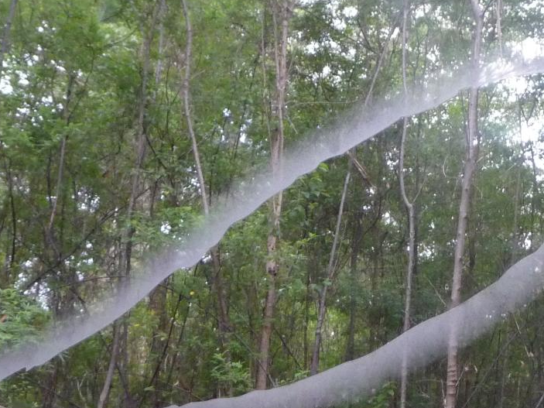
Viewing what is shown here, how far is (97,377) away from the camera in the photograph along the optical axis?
7512 millimetres

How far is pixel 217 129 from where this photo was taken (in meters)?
7.01

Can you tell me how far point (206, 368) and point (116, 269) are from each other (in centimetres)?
145

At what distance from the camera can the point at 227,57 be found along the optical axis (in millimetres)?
7196

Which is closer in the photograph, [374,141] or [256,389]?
[256,389]

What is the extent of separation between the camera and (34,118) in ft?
21.6

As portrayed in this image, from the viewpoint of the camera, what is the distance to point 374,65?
286 inches

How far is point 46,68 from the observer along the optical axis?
6.54m

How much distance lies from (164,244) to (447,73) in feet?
9.58

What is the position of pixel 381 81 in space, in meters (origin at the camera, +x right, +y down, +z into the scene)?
(1.03, -1.15, 7.01)

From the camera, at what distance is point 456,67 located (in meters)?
6.49

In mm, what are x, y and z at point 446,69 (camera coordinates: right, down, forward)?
(1613, -1249, 6873)

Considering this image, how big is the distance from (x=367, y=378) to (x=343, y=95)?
9.35 feet

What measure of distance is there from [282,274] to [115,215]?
6.21 feet

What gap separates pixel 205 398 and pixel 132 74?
3171 mm

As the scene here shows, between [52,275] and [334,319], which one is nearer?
[52,275]

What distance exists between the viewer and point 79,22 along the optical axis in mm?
6466

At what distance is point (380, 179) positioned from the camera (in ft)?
25.0

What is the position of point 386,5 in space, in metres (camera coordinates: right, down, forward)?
(1.09, -1.89, 7.10)

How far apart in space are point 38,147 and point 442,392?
4.52 meters
